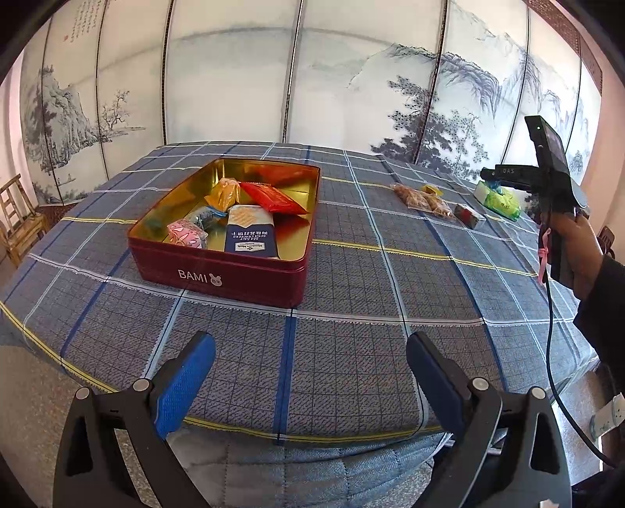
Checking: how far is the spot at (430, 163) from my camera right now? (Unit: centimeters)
Roughly 81.4 centimeters.

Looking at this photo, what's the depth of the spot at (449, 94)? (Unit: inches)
Roughly 24.1 inches.

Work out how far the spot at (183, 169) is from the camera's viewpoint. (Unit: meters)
Roughly 0.439 meters.

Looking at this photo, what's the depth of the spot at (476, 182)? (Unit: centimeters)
Roughly 87.2 centimeters.

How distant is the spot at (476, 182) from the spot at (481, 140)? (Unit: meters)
Roughly 0.210 meters.

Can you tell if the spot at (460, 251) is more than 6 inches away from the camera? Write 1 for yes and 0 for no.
1

